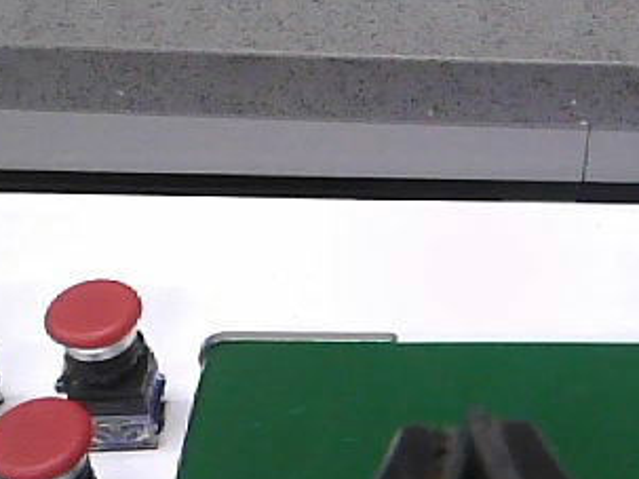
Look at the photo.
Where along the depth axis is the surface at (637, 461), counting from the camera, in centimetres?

36.9 cm

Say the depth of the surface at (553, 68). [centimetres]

53.8 cm

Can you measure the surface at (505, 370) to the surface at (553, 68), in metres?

0.198 m

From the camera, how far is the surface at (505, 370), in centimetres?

40.9 cm

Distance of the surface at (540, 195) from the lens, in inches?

23.8 in

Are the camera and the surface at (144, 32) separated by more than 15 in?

Yes

